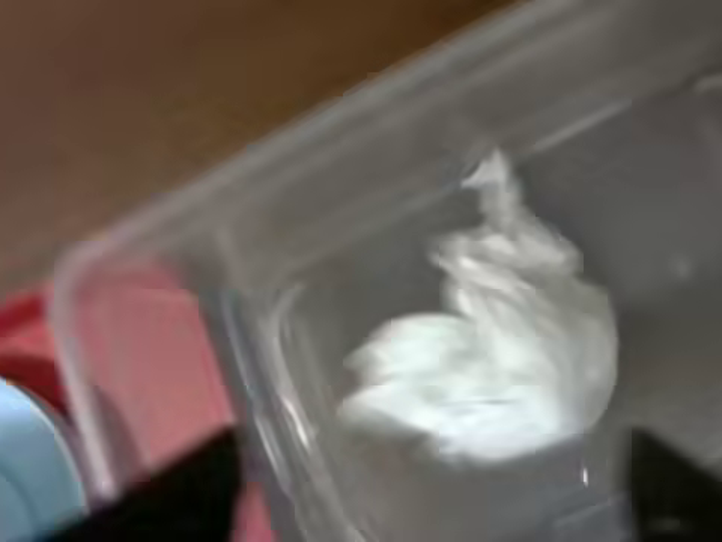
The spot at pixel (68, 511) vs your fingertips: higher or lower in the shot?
The spot at pixel (68, 511) is lower in the shot.
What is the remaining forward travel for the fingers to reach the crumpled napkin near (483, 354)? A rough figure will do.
Estimated 11 cm.
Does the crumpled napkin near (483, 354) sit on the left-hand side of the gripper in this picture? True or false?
false
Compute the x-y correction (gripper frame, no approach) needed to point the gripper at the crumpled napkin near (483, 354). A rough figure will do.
It's 2 cm right and 5 cm down in the gripper's frame.
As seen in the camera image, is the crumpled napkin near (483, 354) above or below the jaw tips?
The crumpled napkin near (483, 354) appears above the jaw tips in the camera image.
